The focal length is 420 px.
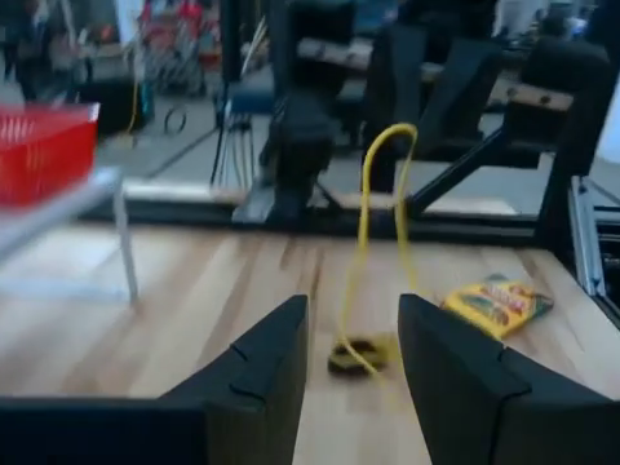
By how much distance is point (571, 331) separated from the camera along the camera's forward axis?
1.351 ft

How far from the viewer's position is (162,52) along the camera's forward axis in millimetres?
4497

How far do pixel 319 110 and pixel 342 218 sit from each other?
0.154m

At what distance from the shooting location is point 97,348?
14.99 inches

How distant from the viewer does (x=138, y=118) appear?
452.2 cm

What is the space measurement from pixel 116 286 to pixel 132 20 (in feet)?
15.576

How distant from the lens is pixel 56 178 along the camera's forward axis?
0.344 metres

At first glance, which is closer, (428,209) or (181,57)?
(428,209)

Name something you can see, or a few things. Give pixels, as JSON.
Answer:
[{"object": "yellow rubber band", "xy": [362, 230]}]

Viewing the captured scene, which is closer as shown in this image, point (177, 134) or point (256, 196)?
point (256, 196)

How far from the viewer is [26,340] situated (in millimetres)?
389

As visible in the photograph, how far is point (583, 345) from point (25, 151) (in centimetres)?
50.8

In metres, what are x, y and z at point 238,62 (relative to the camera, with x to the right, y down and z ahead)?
(-0.164, -0.389, 0.963)

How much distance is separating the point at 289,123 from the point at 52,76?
15.705 feet

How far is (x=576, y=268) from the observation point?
0.503 m

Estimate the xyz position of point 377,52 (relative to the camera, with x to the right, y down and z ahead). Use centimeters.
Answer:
(3.8, -10.0, 23.2)

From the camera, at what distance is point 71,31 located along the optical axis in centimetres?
419.3
